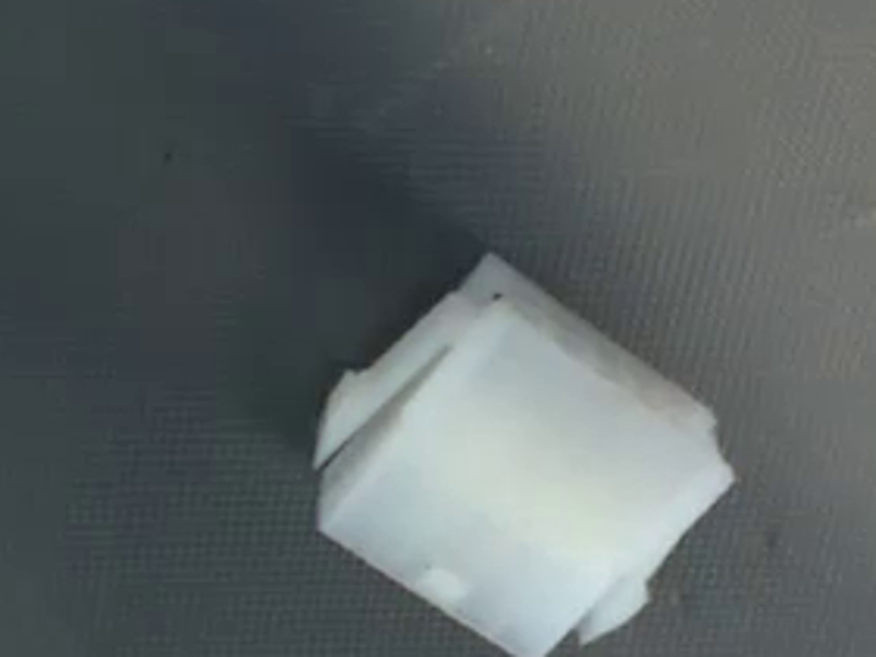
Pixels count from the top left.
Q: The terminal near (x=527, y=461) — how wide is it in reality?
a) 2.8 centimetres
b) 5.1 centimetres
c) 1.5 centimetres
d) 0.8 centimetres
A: a
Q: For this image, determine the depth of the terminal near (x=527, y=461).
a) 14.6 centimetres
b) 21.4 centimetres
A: a
